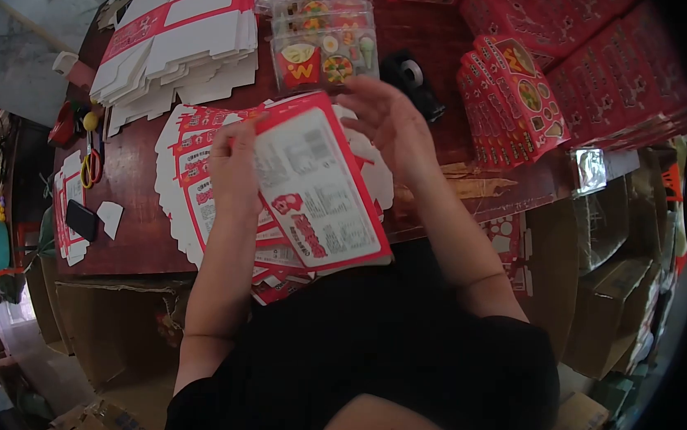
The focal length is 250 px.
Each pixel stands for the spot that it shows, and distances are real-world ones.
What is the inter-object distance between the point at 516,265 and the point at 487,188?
0.715 meters

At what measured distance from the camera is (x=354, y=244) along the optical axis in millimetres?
312

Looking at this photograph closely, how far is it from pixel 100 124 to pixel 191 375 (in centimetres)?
68.8

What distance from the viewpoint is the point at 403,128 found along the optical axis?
248 mm

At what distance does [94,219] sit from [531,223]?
1.446 m

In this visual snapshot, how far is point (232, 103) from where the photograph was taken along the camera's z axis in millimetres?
443

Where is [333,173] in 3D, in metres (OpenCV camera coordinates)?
(-0.011, -0.044, 0.268)

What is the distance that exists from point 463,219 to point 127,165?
68.8 centimetres

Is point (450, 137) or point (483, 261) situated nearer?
point (483, 261)

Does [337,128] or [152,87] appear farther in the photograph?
[152,87]

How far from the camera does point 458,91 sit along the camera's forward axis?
459mm

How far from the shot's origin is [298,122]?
242mm

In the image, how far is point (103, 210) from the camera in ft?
1.359

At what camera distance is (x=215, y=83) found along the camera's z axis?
0.436 meters

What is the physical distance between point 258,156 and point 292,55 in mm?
270

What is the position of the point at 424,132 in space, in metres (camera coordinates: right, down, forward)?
(0.091, -0.090, 0.260)

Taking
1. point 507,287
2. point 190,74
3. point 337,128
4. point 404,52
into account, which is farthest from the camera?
point 190,74

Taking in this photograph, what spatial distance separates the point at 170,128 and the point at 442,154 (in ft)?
1.784

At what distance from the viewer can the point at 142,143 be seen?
43.2cm

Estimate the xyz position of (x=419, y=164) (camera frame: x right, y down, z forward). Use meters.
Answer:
(0.085, -0.055, 0.268)

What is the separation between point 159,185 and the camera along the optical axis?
0.379 meters

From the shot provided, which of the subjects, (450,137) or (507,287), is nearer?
(507,287)

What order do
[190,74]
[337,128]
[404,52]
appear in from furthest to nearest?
[190,74]
[404,52]
[337,128]
